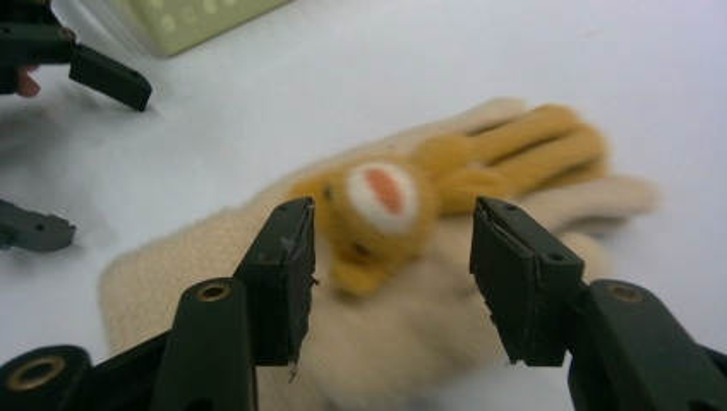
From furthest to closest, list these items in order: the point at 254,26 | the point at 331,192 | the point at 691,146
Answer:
the point at 254,26, the point at 691,146, the point at 331,192

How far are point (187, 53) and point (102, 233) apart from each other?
0.14 m

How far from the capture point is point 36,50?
0.611 ft

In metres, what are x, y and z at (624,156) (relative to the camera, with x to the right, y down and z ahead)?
(0.128, -0.024, 0.181)

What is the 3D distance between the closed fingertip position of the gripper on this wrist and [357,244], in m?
0.03

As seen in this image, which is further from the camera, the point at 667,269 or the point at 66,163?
the point at 66,163

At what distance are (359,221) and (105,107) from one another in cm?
19.4

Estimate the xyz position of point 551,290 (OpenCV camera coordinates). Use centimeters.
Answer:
(3.6, 1.6, 7.1)

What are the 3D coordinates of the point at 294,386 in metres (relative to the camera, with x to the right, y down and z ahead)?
(-0.025, 0.065, 0.133)

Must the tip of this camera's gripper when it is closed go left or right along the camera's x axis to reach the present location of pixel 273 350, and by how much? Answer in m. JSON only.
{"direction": "left", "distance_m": 0.027}

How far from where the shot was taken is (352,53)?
24.3 centimetres

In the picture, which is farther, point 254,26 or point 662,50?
point 254,26

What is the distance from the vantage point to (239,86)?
0.761 feet

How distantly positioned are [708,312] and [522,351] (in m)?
0.11

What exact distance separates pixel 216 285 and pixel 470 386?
100 millimetres

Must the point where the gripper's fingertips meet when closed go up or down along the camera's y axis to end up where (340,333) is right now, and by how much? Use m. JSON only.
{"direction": "down", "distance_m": 0.042}

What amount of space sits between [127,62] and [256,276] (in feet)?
0.84

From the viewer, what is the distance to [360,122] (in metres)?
0.21

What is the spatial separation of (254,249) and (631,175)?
179 millimetres

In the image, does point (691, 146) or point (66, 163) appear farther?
point (66, 163)

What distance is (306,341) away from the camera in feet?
0.46

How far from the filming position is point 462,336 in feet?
0.45

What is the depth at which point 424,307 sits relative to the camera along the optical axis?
14.4cm

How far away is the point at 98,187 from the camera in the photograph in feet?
0.63

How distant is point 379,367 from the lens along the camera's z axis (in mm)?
135

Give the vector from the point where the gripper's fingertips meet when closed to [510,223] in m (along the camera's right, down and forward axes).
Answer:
(0.025, -0.002, -0.026)

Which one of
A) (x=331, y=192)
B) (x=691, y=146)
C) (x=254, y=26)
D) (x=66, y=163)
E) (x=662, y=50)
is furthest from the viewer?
(x=254, y=26)
